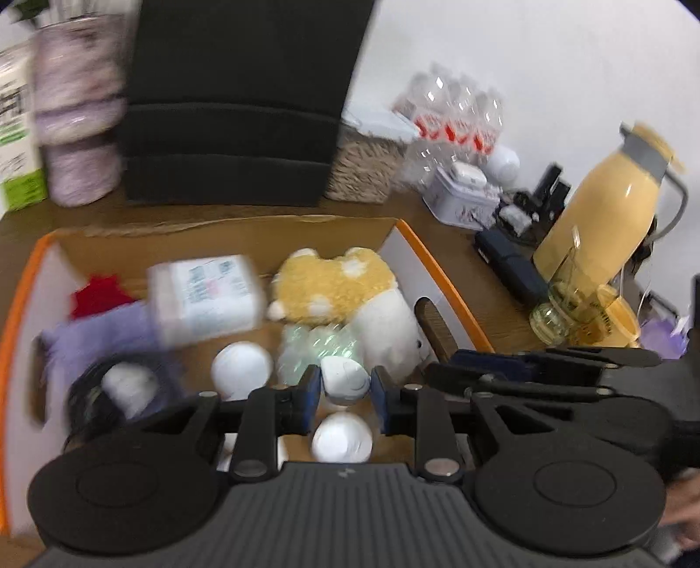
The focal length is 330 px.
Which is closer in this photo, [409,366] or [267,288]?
[409,366]

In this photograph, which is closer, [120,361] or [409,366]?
[120,361]

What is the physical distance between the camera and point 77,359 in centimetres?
16.6

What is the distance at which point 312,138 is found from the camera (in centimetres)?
35.4

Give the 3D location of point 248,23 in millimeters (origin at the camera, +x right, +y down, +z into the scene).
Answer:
(-99, -269, 231)

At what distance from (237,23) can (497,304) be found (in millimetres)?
441

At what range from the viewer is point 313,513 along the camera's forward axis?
0.154 ft

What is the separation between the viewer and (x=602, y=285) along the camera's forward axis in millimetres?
366

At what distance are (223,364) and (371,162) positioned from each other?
0.318 meters

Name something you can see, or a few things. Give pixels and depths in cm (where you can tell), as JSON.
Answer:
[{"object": "wipes pack", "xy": [206, 297], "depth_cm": 22.0}, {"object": "glass jar", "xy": [565, 306]}, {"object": "orange-rimmed cardboard box", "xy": [438, 274], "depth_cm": 27.1}, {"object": "yellow thermos", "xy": [613, 197], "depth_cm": 33.5}]

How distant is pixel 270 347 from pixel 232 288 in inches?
2.16

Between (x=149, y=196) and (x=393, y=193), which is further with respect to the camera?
(x=393, y=193)

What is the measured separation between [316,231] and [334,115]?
0.525 ft

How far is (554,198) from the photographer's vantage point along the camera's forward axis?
0.638m

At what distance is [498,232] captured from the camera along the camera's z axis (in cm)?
47.4

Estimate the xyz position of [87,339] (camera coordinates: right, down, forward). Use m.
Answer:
(-0.186, 0.034, 0.175)

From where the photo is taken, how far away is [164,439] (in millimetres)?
63

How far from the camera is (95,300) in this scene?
19.8cm
